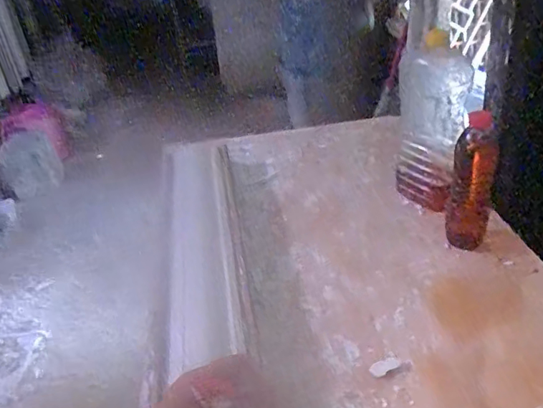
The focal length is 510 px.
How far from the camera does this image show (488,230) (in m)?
0.822

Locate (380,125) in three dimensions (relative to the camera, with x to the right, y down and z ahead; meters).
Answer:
(0.248, -0.177, 1.155)

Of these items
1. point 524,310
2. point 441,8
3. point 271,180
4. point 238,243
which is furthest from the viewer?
point 441,8

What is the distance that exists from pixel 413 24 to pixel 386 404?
2.112m

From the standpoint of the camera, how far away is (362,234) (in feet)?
2.963

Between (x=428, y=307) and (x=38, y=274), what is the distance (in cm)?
203.8

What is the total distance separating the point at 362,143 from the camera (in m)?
1.142

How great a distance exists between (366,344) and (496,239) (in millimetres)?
304

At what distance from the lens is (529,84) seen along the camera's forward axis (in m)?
1.381

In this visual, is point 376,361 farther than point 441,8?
No

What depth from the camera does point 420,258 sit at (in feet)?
2.673

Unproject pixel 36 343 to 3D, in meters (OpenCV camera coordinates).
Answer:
(-0.863, 0.514, 1.874)

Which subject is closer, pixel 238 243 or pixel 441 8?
pixel 238 243

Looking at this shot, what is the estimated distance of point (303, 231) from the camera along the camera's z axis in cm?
92.2

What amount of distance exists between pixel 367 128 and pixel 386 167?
5.65 inches

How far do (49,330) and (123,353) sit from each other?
31.4 centimetres

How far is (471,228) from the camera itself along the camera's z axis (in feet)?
2.695

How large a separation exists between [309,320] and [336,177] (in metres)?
0.423

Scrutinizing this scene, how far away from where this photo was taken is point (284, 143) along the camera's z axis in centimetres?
124.5

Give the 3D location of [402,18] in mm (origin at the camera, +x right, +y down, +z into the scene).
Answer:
(627, -885, 2430)

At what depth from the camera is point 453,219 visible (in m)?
0.837

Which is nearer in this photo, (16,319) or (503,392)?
(503,392)

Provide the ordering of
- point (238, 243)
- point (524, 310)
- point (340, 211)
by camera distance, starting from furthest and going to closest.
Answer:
point (340, 211), point (238, 243), point (524, 310)
